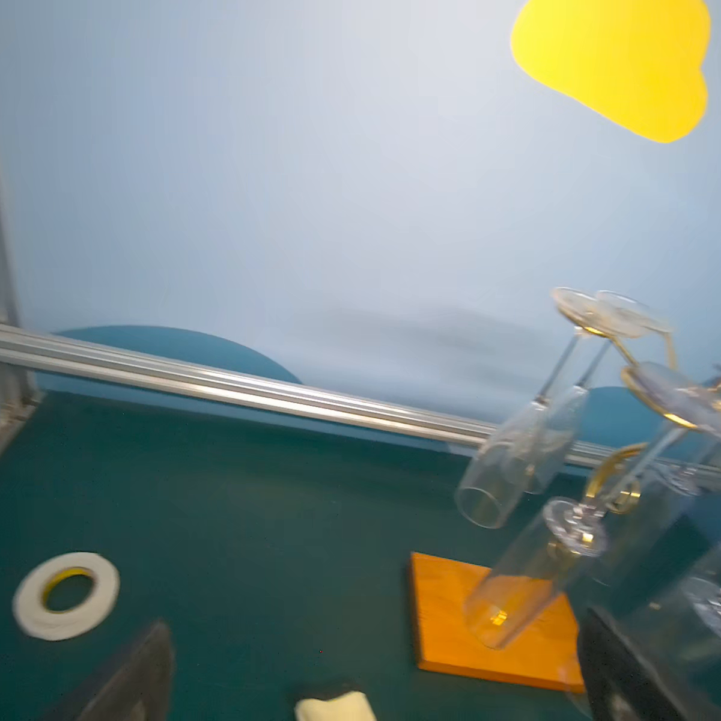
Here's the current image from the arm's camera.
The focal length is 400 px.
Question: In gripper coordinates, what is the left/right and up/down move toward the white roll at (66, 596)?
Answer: left 26.4 centimeters, down 21.5 centimeters

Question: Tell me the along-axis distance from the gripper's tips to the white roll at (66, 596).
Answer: about 17.5 centimeters

